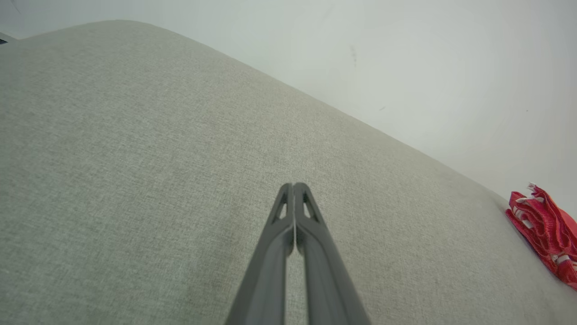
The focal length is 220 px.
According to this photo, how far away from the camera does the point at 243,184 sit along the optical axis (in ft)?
0.615

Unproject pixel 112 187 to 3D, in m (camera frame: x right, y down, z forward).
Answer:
(-0.115, 0.021, 0.143)

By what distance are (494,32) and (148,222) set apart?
781 millimetres

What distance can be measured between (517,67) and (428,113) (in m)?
0.245

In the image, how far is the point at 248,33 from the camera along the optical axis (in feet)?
1.814

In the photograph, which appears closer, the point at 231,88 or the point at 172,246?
the point at 172,246

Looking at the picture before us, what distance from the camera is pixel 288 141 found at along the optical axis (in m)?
0.258

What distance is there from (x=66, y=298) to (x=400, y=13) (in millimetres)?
680

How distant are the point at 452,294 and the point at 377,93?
0.527m

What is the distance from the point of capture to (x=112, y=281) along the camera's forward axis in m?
0.112

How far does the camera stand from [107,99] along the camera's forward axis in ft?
0.641

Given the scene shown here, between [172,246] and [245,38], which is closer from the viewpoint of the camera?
[172,246]

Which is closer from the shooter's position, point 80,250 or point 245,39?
point 80,250

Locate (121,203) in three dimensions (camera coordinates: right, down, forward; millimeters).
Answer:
(-105, 30, 139)

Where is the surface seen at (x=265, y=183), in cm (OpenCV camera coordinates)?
(-1.8, 2.5, 19.8)

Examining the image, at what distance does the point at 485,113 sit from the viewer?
0.631 metres

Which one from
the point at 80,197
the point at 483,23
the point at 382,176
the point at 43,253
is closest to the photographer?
the point at 43,253

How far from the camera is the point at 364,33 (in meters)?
0.533

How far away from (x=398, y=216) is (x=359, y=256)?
0.086 m

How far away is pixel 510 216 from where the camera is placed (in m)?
0.417

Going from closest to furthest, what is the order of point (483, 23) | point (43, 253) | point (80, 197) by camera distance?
point (43, 253)
point (80, 197)
point (483, 23)

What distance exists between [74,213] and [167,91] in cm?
15.2

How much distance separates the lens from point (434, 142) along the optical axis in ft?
2.304
